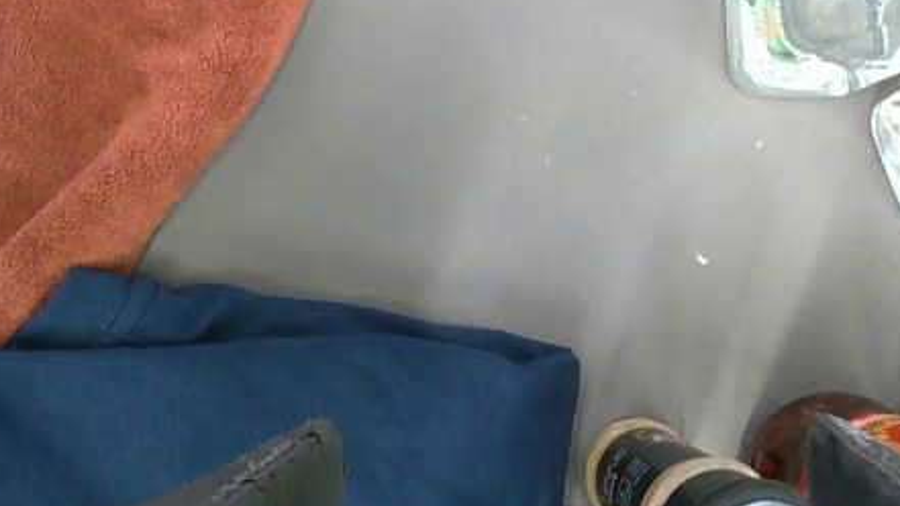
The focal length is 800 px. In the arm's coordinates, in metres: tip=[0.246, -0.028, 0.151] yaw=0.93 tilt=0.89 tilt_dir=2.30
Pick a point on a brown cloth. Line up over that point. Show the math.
Brown cloth: at (103, 11)
Where the gripper would land: (491, 392)
Error right in the picture: about -0.117 m
Error up in the picture: about 0.116 m
Picture right, in the arm's axes = (cos(yaw), sin(yaw)) = (cos(0.93), sin(0.93)) = (0.598, 0.802)
Picture up, in the arm's axes = (-sin(yaw), cos(yaw)) = (-0.802, 0.598)
Move = error right * picture right + error up * picture up = -0.117 * (0.598, 0.802) + 0.116 * (-0.802, 0.598) = (-0.163, -0.024) m
Goal = tip + move = (0.246, -0.028) + (-0.163, -0.024) = (0.083, -0.052) m
Length of the move = sqrt((-0.163)^2 + (-0.024)^2) = 0.165 m
Lined up before moving (within 0.02 m)? 0.165 >= 0.02, so no
